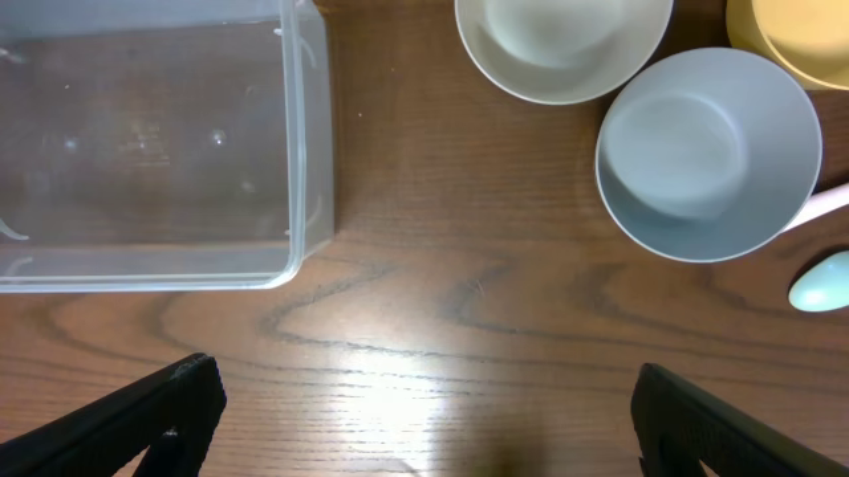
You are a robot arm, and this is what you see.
Given the yellow bowl at pixel x=791, y=31 and the white bowl at pixel x=559, y=51, the object more distant from the gripper's fingertips is the yellow bowl.
The gripper lines up with the container at pixel x=166, y=134 by moving to the left.
Along the image's vertical axis, the white bowl at pixel x=559, y=51 is displaced from the container at pixel x=166, y=134 in this direction: up.
